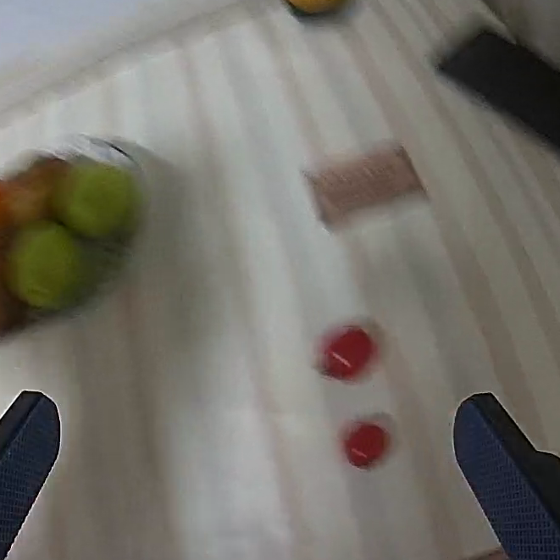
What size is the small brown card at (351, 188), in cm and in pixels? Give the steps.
Real span: about 7.2 cm
Edges: (316, 202), (412, 166)
Apparent span = sqrt((412 - 316)^2 + (202 - 166)^2) = 103 px
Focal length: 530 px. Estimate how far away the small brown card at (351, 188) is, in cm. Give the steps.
Distance = focal length * real span / apparent span = 530 * 7.2 / 103 = 37.0 cm
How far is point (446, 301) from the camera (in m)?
0.306
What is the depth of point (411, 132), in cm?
36.0
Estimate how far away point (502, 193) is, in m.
0.324
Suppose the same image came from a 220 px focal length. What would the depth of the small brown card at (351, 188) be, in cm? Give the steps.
Distance = focal length * real span / apparent span = 220 * 7.2 / 103 = 15.4 cm
